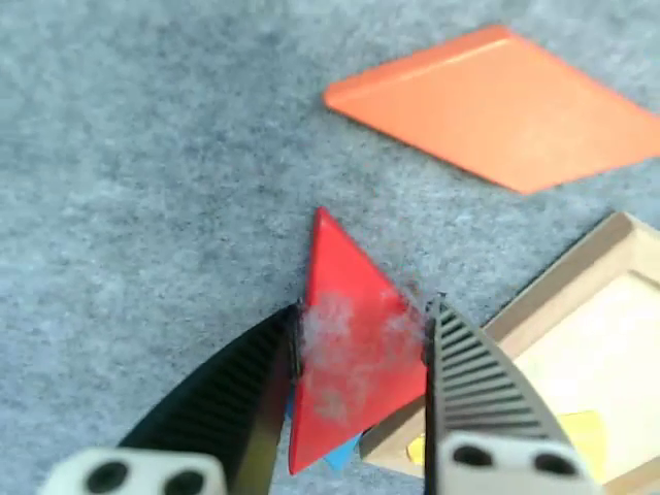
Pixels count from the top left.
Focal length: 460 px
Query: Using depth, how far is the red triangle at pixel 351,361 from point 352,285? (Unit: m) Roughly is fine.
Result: 0.02
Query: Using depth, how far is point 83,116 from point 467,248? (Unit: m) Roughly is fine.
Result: 0.09
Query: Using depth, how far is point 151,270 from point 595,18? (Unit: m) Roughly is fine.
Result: 0.12
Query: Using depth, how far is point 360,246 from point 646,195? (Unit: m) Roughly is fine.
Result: 0.07
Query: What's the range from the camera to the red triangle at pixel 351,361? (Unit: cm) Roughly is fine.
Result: 12
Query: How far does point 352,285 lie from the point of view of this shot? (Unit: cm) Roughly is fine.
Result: 12
